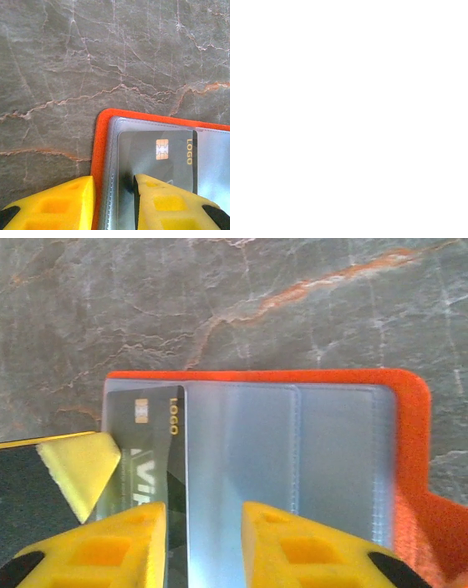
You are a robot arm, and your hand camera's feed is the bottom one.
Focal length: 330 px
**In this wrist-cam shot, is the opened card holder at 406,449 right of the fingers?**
yes

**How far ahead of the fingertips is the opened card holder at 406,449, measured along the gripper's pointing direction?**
0.013 meters.

